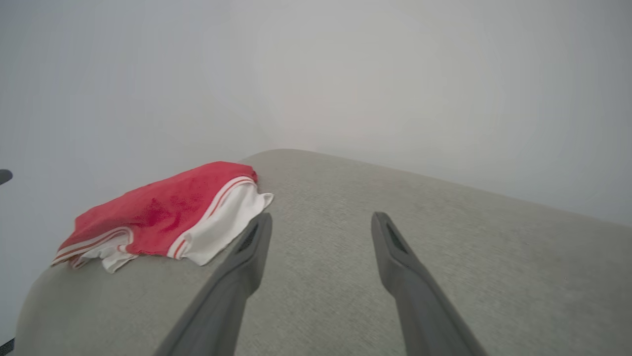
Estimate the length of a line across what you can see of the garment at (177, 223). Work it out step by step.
Real size: about 28.4 cm
Edge pixels: (70, 262), (262, 193)
Size in pixels = sqrt((262 - 70)^2 + (262 - 193)^2) = 204 px
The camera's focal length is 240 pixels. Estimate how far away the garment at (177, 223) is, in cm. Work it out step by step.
Depth = focal length * real size / size in pixels = 240 * 28.4 / 204 = 33.4 cm
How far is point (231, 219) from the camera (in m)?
0.30
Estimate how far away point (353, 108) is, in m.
0.53
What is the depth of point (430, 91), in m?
0.41
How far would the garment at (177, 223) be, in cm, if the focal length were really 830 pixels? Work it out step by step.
Depth = focal length * real size / size in pixels = 830 * 28.4 / 204 = 115.5 cm
